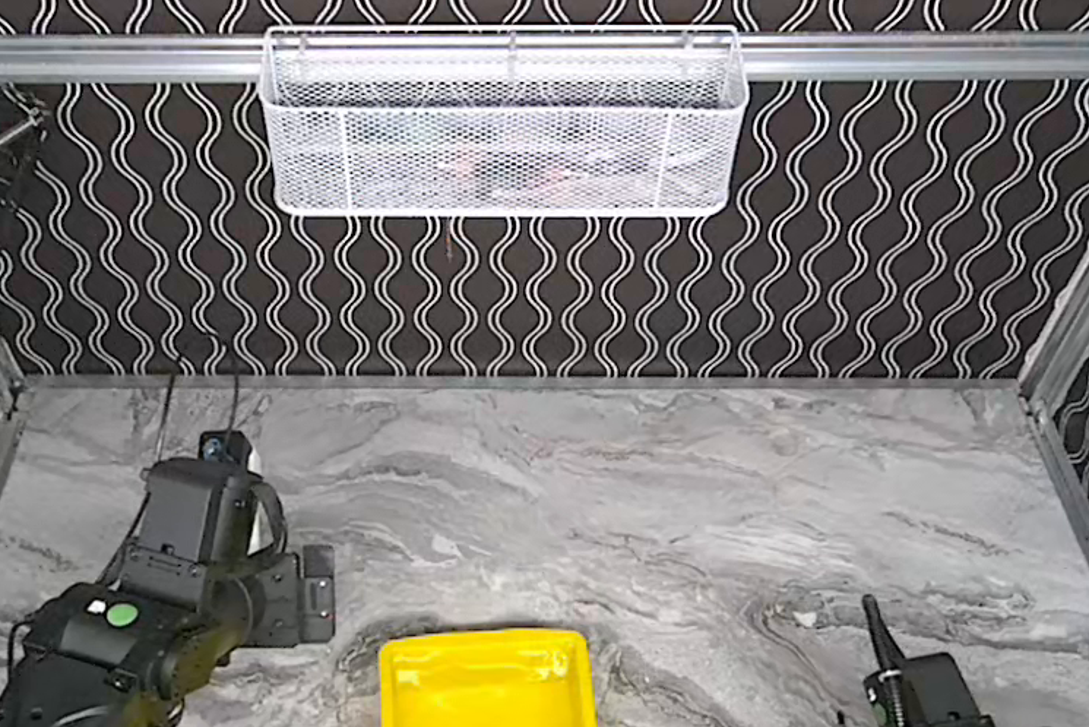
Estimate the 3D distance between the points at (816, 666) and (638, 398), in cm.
36.7
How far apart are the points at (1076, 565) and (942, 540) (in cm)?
12.7
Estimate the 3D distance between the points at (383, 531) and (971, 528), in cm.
59.7
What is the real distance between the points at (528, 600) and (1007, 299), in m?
0.625
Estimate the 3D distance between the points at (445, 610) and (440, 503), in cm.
13.2
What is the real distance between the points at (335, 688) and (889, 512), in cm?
59.1
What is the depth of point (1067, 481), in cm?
120.4
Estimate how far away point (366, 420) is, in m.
1.201
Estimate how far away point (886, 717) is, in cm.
74.9
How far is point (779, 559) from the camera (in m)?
1.085
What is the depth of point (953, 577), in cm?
107.5
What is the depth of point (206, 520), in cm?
61.5
